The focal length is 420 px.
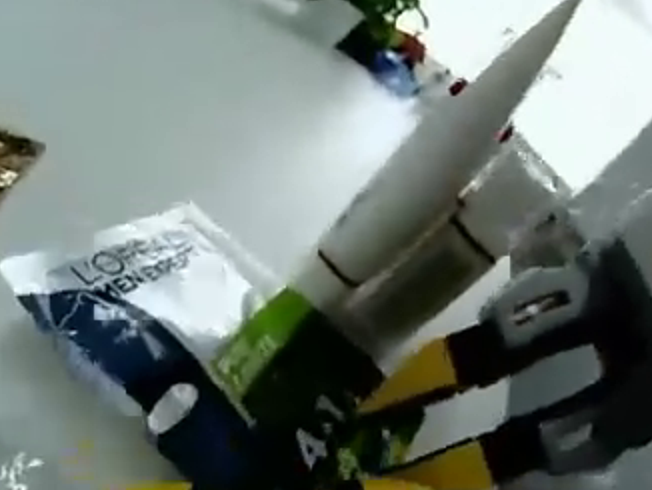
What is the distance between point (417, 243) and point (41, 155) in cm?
18.0

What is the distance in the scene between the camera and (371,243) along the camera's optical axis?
0.18 m

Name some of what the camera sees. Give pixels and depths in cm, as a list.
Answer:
- white tube (433,169): 15.6 cm
- dark blue sachet (119,309): 13.2 cm

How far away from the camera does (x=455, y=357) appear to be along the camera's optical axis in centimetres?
15.7

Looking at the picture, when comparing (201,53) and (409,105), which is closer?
(201,53)

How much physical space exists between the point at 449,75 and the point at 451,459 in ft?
5.68

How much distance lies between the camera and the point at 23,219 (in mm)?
138

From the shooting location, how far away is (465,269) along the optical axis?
17.7 cm

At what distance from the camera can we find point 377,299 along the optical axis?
19.7 centimetres

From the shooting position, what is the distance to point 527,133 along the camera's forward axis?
2.04m

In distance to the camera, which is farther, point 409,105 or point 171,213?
point 409,105

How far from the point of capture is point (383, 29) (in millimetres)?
967

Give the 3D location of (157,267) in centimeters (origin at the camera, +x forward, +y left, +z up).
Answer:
(16.3, 6.8, -0.8)

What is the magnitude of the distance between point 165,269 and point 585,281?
17.3cm

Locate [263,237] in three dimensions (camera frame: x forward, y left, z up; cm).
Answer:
(23.0, 3.4, 0.4)

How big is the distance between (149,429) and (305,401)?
0.217 feet

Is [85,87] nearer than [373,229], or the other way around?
[373,229]

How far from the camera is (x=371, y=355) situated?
20.6cm
